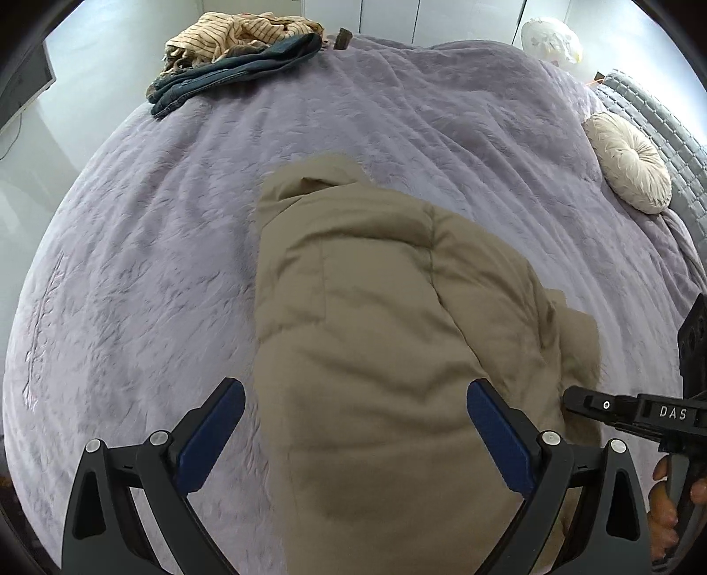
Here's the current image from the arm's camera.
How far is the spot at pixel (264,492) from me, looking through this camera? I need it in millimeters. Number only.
189
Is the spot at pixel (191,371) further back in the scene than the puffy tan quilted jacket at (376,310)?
Yes.
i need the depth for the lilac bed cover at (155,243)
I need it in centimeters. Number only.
27.9
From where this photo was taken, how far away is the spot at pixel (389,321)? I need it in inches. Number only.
5.8
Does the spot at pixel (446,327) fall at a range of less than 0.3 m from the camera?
Yes.
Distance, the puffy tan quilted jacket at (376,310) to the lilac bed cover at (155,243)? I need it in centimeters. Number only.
31.0
